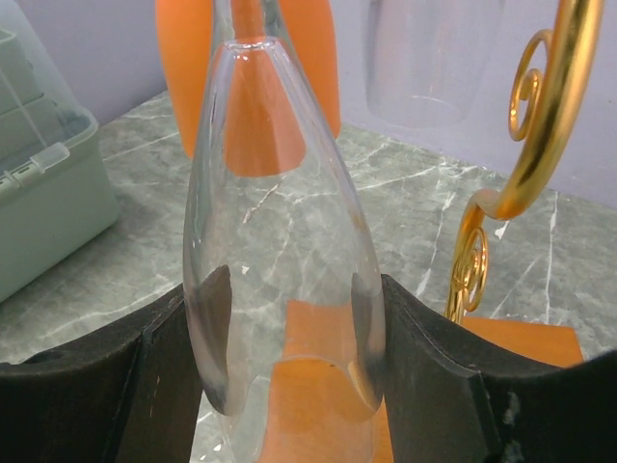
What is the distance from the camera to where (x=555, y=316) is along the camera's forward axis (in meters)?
0.332

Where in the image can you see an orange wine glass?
(320, 68)

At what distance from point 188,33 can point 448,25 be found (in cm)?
32.7

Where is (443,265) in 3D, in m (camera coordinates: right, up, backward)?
(0.120, -0.030, -0.371)

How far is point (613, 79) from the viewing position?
355 millimetres

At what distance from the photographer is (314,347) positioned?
0.395ft

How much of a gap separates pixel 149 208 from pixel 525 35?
0.400 m

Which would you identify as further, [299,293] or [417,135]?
[417,135]

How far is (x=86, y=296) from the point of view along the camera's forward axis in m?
0.365

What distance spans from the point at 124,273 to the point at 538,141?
1.179ft

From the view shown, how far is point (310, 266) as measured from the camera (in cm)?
12.1

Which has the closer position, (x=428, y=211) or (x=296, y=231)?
(x=296, y=231)

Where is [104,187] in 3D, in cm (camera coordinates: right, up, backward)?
(-18.8, 4.0, -38.4)

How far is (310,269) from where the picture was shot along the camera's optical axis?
12.1 cm

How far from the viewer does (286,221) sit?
119 millimetres

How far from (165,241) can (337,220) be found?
32.1cm

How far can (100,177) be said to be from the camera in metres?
0.376

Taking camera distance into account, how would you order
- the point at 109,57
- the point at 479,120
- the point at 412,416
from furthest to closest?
1. the point at 109,57
2. the point at 479,120
3. the point at 412,416

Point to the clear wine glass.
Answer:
(281, 251)
